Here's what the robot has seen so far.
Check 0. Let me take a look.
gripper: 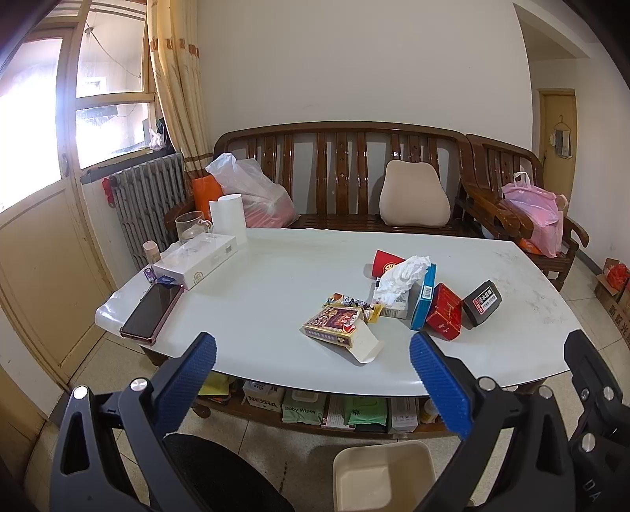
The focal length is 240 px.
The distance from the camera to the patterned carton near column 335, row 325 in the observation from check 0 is 313 millimeters.
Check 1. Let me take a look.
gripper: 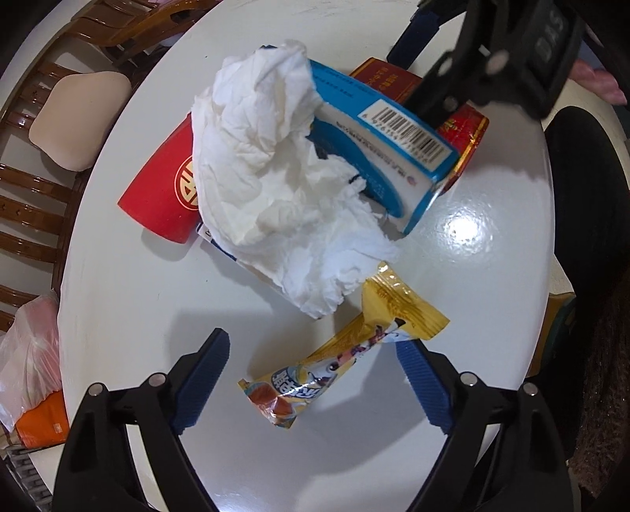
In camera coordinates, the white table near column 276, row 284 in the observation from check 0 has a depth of 467 millimeters.
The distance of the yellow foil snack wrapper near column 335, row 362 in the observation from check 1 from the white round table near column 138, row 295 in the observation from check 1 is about 151 millimeters.
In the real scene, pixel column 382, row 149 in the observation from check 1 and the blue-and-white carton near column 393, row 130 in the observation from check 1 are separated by 8 millimeters, point to point.
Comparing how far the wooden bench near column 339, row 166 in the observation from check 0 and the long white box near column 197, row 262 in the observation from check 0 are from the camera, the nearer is the long white box.
